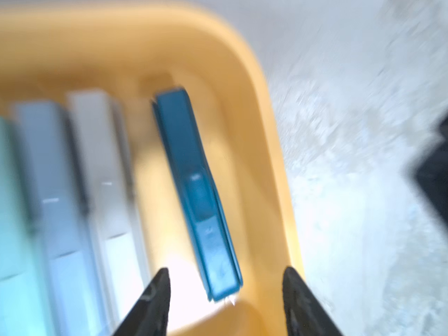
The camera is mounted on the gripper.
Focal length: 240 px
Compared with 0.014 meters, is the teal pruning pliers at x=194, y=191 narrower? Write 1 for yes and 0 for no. 0
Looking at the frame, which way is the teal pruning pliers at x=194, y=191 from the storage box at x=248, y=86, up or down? Down
